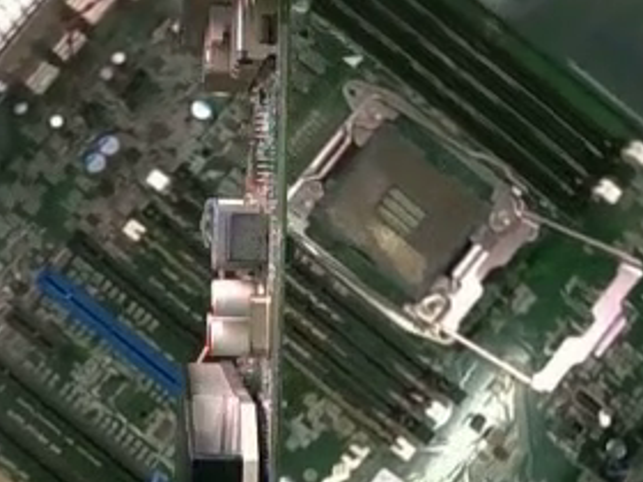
Looking through the camera, the processor socket at [442, 216] is about 15 inches away.
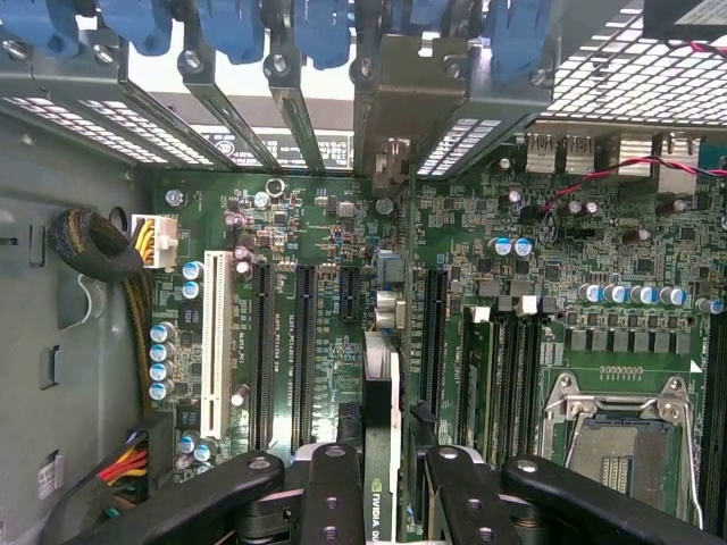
Looking through the camera, the gpu at [379, 397] is about 5 inches away.
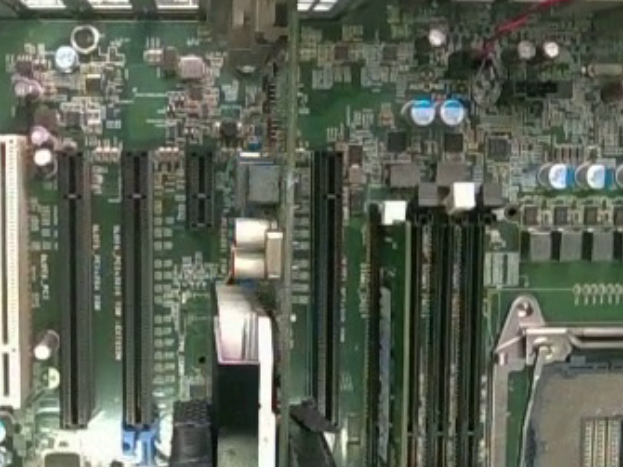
Looking through the camera, the bare CPU socket at [603, 440] is about 10 inches away.
